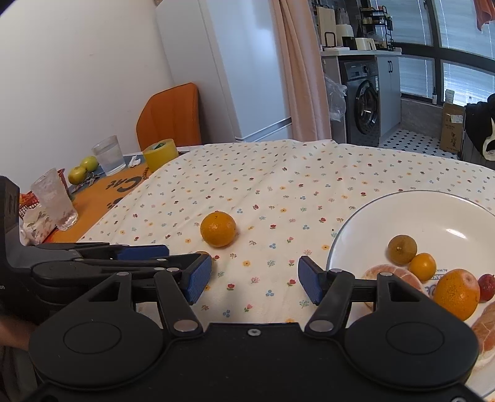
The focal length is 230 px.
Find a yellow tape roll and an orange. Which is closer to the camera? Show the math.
Yellow tape roll: pixel (160, 156), depth ≈ 47.1 cm
Orange: pixel (218, 228), depth ≈ 23.8 cm
Comparison: 23.8 < 47.1
Closer to the camera: orange
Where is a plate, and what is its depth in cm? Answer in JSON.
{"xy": [417, 210], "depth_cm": 18.8}
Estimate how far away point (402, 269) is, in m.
0.148
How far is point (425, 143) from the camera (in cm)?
178.9
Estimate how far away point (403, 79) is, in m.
1.870
